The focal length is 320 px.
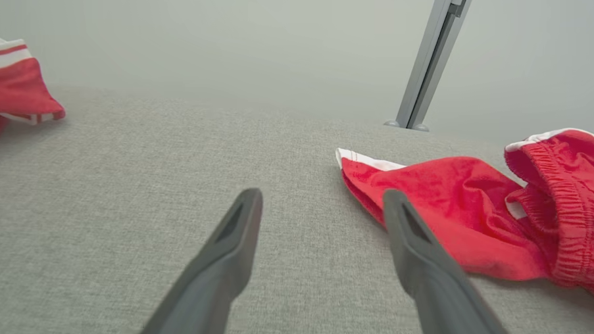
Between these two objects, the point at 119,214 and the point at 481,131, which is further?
the point at 481,131

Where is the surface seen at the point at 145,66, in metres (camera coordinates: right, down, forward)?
(-0.312, -0.208, 0.705)

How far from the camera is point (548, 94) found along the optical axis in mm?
644

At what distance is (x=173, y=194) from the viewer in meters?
0.252

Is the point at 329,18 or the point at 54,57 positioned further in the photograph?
the point at 54,57

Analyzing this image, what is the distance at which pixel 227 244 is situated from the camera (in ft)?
0.269

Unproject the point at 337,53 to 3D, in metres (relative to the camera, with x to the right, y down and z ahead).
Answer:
(0.081, -0.227, 0.646)

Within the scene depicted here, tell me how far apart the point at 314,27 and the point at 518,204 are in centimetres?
51.2

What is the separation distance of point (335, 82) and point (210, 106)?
13.91 inches

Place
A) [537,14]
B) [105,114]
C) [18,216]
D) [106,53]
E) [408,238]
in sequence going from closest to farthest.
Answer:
[408,238] < [18,216] < [105,114] < [537,14] < [106,53]

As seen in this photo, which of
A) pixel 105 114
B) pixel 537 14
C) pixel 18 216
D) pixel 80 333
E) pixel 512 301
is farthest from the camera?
pixel 537 14

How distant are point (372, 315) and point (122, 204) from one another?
7.31 inches

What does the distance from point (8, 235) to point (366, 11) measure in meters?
0.596

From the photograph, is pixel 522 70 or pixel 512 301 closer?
pixel 512 301

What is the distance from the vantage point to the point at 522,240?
0.207m

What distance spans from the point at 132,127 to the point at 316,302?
25.5cm

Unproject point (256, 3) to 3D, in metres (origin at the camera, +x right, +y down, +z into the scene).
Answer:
(-0.074, -0.302, 0.612)

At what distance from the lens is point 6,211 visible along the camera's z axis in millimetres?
227

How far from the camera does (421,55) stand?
24.95 inches

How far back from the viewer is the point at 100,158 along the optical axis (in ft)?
0.932

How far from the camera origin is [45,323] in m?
0.169

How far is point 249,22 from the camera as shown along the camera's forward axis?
0.632 meters

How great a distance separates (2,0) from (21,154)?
0.594 meters
